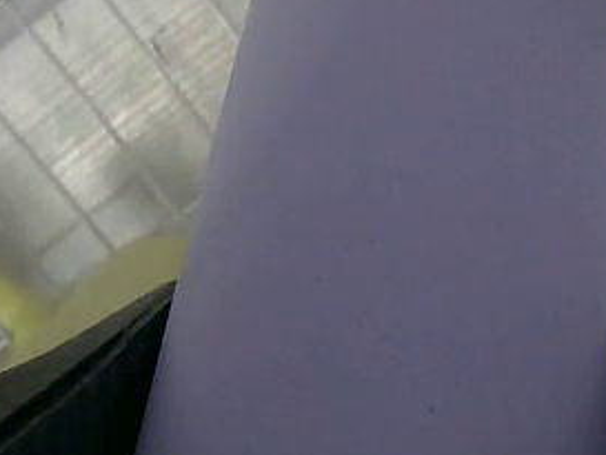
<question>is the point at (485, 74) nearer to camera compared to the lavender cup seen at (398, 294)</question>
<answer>no</answer>
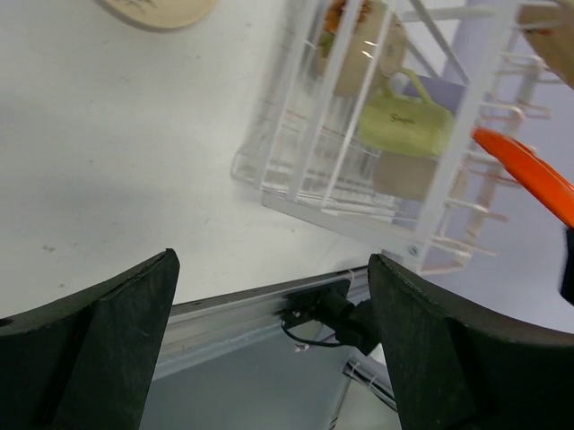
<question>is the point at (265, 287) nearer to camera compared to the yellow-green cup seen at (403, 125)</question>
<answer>no</answer>
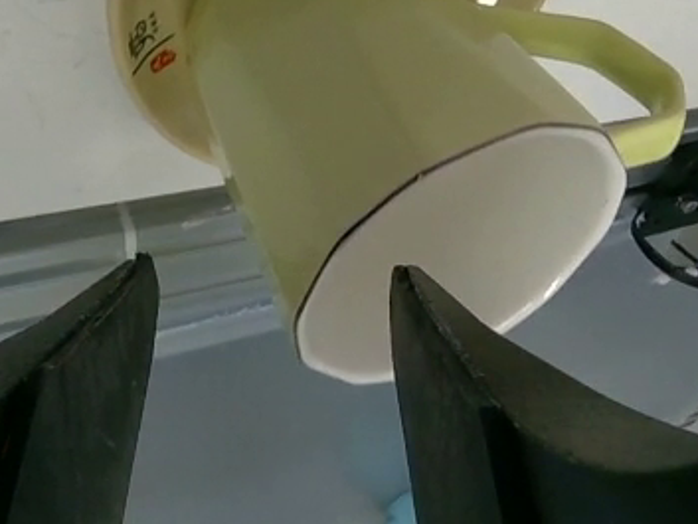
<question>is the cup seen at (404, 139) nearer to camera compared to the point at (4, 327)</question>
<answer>yes</answer>
